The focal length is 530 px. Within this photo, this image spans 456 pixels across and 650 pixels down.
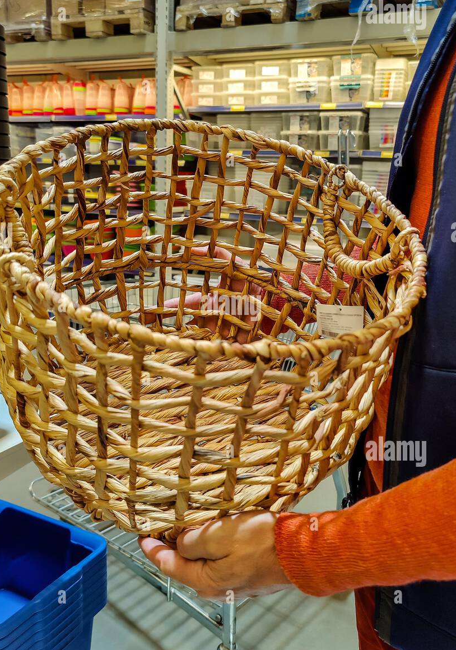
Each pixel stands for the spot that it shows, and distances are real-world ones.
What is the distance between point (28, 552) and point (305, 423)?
714 millimetres

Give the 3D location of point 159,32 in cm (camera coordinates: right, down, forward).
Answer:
(-32, -138, 254)

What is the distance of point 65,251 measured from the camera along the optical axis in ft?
11.7

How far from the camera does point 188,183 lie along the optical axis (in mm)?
2567

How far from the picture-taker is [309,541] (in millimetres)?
438

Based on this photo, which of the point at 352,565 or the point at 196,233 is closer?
the point at 352,565

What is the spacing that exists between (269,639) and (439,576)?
1064mm

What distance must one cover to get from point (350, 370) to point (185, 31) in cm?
257

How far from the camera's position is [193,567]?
466 mm

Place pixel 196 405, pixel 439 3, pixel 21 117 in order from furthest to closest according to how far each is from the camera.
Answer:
pixel 21 117, pixel 439 3, pixel 196 405

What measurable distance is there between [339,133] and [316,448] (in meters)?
1.16

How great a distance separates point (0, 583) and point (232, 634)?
0.53 metres

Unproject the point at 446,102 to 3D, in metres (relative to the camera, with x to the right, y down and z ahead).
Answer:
(0.20, -0.20, 0.49)

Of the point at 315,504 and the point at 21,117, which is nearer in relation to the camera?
the point at 315,504

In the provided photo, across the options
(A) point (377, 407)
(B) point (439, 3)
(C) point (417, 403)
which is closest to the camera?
(C) point (417, 403)

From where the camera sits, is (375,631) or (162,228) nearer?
(375,631)

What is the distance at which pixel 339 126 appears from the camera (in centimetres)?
257

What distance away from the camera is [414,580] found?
426 millimetres

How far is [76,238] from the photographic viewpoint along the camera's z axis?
2.64 ft

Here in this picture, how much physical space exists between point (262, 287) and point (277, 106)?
203 centimetres

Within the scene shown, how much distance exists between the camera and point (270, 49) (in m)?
2.63

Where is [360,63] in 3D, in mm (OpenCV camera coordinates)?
(606, -1197, 2449)

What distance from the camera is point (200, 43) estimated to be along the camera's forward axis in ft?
8.21
